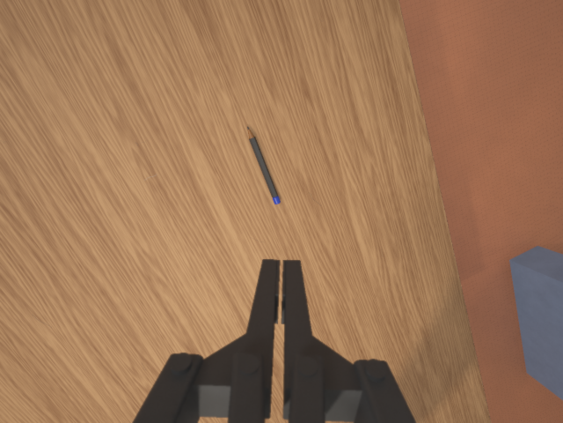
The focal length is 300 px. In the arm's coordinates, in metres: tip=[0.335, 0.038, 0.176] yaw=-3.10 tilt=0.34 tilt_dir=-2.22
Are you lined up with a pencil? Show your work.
Pencil: at (263, 166)
Spot straight below the gripper: (236, 177)
Error right in the picture: about 0.031 m
Error up in the picture: about 0.014 m
Picture right, in the arm's axes = (cos(yaw), sin(yaw)) = (cos(-3.10), sin(-3.10)) = (-0.999, -0.042)
Picture up, in the arm's axes = (-sin(yaw), cos(yaw)) = (0.042, -0.999)
Move = error right * picture right + error up * picture up = 0.031 * (-0.999, -0.042) + 0.014 * (0.042, -0.999) = (-0.030, -0.015) m
Goal = tip + move = (0.335, 0.038) + (-0.030, -0.015) = (0.305, 0.023) m
Distance to move = sqrt((-0.030)^2 + (-0.015)^2) = 0.034 m
Lined up (within 0.02 m)? 0.034 >= 0.02, so no
